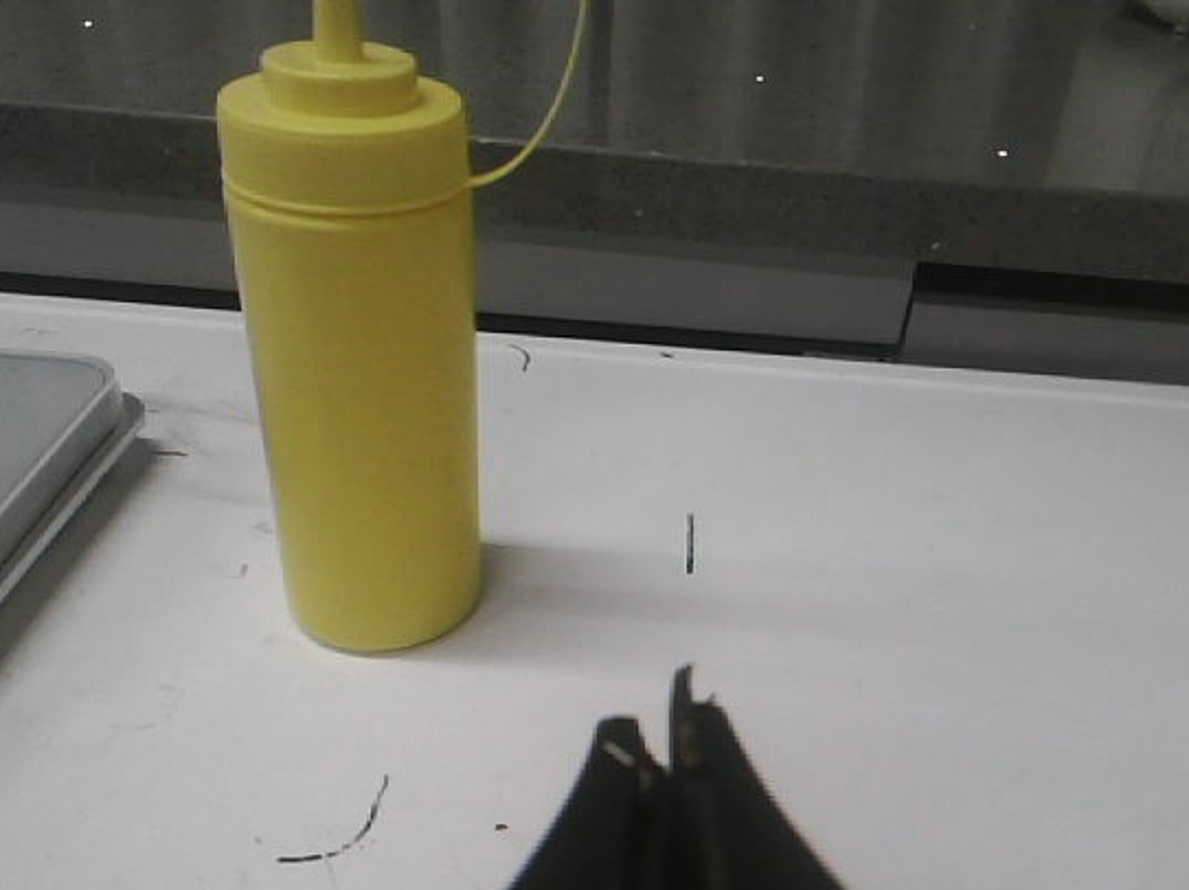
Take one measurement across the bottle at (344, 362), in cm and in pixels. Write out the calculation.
True size ≈ 17.3 cm
Opposite edges: (296, 622), (403, 53)
Size in pixels = sqrt((403 - 296)^2 + (622 - 53)^2) = 579 px
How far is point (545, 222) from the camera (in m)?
0.503
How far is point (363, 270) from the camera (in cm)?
26.9
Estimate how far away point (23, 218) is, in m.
0.525
